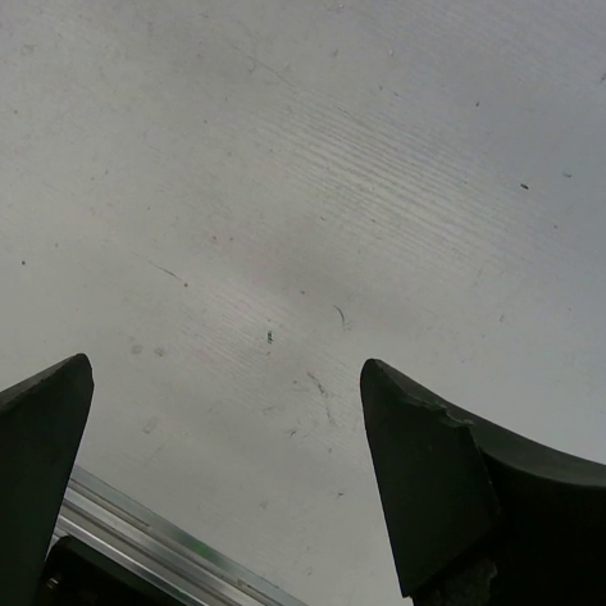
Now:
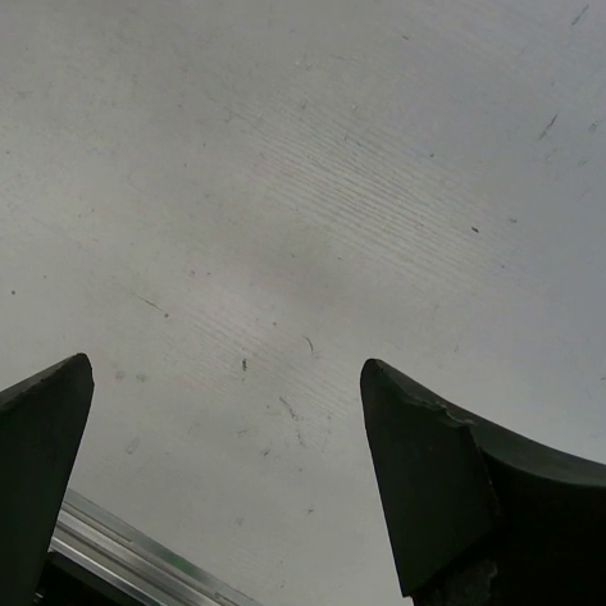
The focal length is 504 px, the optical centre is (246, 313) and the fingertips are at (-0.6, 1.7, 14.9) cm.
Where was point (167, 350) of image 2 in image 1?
[186, 322]
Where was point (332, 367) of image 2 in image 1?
[365, 339]
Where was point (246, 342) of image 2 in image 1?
[272, 313]
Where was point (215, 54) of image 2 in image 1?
out of view
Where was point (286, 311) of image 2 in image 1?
[315, 279]
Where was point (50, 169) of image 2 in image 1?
[61, 129]
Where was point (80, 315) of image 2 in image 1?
[94, 286]
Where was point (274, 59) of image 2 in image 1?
[303, 1]
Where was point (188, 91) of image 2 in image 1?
[209, 39]
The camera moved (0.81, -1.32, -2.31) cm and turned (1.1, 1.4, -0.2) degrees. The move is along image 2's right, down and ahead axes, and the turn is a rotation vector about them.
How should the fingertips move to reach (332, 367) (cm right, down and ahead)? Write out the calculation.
Same point in image 1: (365, 339)
Lens distortion: small
Without the rotation = (365, 339) rotated by (-1.1, -1.4, 0.2) degrees = (352, 349)
Shift in x = 352 − 332 = 20 px
Pixels from centre = 352 − 246 = 106 px
Depth = (focal length × move right − pixels from centre × move ahead) / shift = (504 × 0.81 − 106 × (-2.31)) / 20 = (408.24 − (-244.86)) / 20 = 653.1 / 20 = 32.7 cm
Right of the camera = (x − centre x) × depth / focal length = (332 − 246) × 32.7 / 504 = 5.6 cm
Down from the camera = (y − centre y) × depth / focal length = (367 − 313) × 32.7 / 504 = 3.5 cm
From the fingertips = (right, down, depth) − fingertips = (5.6, 3.5, 32.7) − (-0.6, 1.7, 14.9) = (6.2, 1.8, 17.8) cm
Would closing now pinch that exact spot? no
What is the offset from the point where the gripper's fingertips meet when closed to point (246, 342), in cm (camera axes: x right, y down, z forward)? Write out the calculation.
Same point in image 1: (272, 313)
Lens distortion: small
Without the rotation = (272, 313) rotated by (-1.1, -1.4, 0.2) degrees = (260, 323)
Shift in y = 323 − 342 = -19 px
Pixels from centre = 323 − 313 = 10 px
Depth = (focal length × move down − pixels from centre × move ahead) / shift = (504 × (-1.32) − 10 × (-2.31)) / (-19) = (-665.28 − (-23.1)) / (-19) = -642.18 / (-19) = 33.8 cm
Right of the camera = (x − centre x) × depth / focal length = (246 − 246) × 33.8 / 504 = 0.0 cm
Down from the camera = (y − centre y) × depth / focal length = (342 − 313) × 33.8 / 504 = 1.9 cm
From the fingertips = (right, down, depth) − fingertips = (0.0, 1.9, 33.8) − (-0.6, 1.7, 14.9) = (0.6, 0.2, 18.9) cm
Would closing now pinch that exact spot? no
